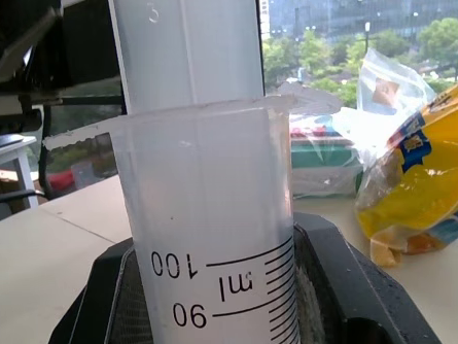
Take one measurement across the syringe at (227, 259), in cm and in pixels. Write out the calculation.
Actual span ≈ 3.0 cm
Edge pixels: (139, 269), (293, 253)
Span in the image = √((293 - 139)² + (269 - 253)²) = 155 px
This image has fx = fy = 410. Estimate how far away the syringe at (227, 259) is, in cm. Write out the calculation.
Depth = focal length · actual span / span in the image = 410 · 3.0 / 155 = 7.9 cm
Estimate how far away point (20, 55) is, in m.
0.109
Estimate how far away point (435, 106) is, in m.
0.384
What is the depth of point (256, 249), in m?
0.075
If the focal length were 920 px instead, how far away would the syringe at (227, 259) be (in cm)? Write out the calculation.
Depth = focal length · actual span / span in the image = 920 · 3.0 / 155 = 17.8 cm
